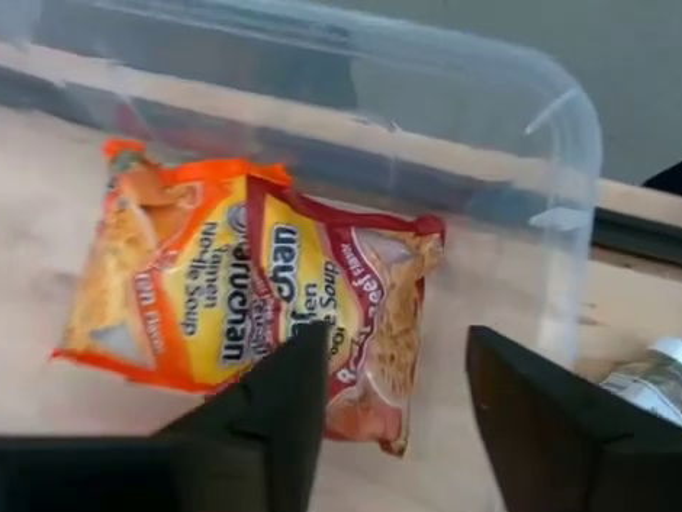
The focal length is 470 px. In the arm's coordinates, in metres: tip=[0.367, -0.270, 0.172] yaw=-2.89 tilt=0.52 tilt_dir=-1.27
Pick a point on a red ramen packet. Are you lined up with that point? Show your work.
Red ramen packet: pixel (356, 327)
Going straight down, the gripper lands at: (384, 342)
Offset right in the picture ≈ -0.014 m
Offset up in the picture ≈ 0.007 m
Picture right, in the arm's axes = (cos(yaw), sin(yaw)) = (cos(-2.89), sin(-2.89)) = (-0.969, -0.249)
Picture up, in the arm's axes = (-sin(yaw), cos(yaw)) = (0.249, -0.969)
Move = offset right × picture right + offset up × picture up = -0.014 × (-0.969, -0.249) + 0.007 × (0.249, -0.969) = (0.015, -0.003) m
Target = tip + move = (0.367, -0.270) + (0.015, -0.003) = (0.382, -0.273) m
Length of the move = √(0.015² + (-0.003)²) = 0.015 m
Lined up (within 0.02 m)? 0.015 < 0.02, so yes
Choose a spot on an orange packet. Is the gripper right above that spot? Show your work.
Orange packet: pixel (160, 303)
Going straight down, the gripper lands at: (384, 342)
Offset right in the picture ≈ -0.115 m
Offset up in the picture ≈ 0.018 m
Picture right, in the arm's axes = (cos(yaw), sin(yaw)) = (cos(-2.89), sin(-2.89)) = (-0.969, -0.249)
Picture up, in the arm's axes = (-sin(yaw), cos(yaw)) = (0.249, -0.969)
Move = offset right × picture right + offset up × picture up = -0.115 × (-0.969, -0.249) + 0.018 × (0.249, -0.969) = (0.116, 0.011) m
Target = tip + move = (0.367, -0.270) + (0.116, 0.011) = (0.483, -0.259) m
Length of the move = √(0.116² + 0.011²) = 0.117 m
Lined up (within 0.02 m)? 0.117 ≥ 0.02, so no
